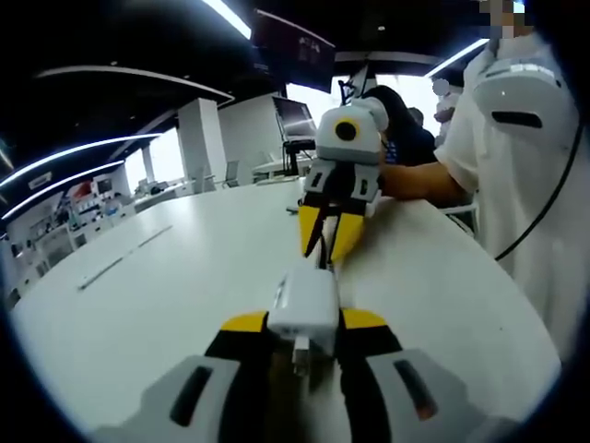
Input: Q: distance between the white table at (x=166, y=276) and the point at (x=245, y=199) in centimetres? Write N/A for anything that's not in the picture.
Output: 36.2
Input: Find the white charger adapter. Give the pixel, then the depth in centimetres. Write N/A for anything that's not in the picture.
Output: (x=302, y=308), 8.8 cm
